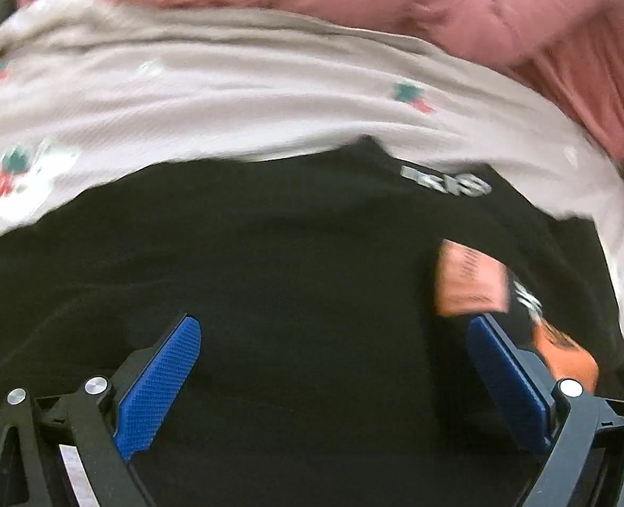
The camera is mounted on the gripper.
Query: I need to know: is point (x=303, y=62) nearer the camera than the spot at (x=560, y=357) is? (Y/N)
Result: N
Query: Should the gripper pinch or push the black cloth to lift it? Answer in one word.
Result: Pinch
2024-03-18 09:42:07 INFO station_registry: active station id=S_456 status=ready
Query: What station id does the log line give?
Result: S_456
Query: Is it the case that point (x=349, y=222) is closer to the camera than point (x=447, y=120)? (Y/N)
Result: Y
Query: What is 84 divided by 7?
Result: 12
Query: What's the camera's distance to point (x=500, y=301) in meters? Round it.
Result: About 0.17 meters from the camera.
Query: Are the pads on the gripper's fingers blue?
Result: Yes, they are blue.
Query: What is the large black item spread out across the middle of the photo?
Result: It is a piece of black fabric, probably a garment.
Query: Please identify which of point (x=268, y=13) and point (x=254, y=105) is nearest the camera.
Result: Point (x=254, y=105) is closer to the camera.
